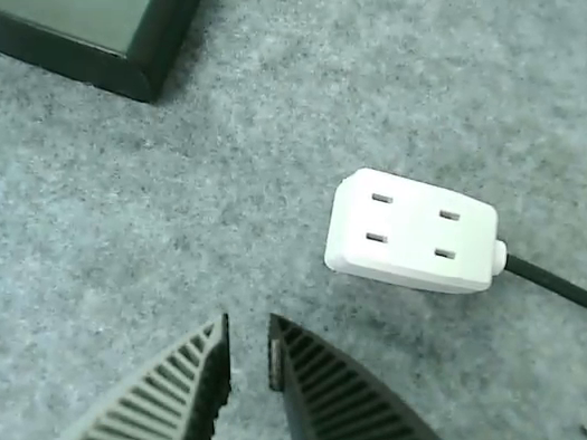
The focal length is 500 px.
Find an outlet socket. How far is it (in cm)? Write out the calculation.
Location: (412, 232)
Opposite edges: (331, 214), (505, 255)
Size in pixels = √((505 − 331)² + (255 − 214)²) = 179 px
Physical size ≈ 5.7 cm
Distance = focal length × physical size ÷ size in pixels = 500 × 5.7 ÷ 179 = 15.9 cm
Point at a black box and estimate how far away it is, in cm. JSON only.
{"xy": [84, 19], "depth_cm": 15.3}
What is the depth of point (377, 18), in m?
0.189
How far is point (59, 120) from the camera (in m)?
0.172
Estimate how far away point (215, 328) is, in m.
0.118
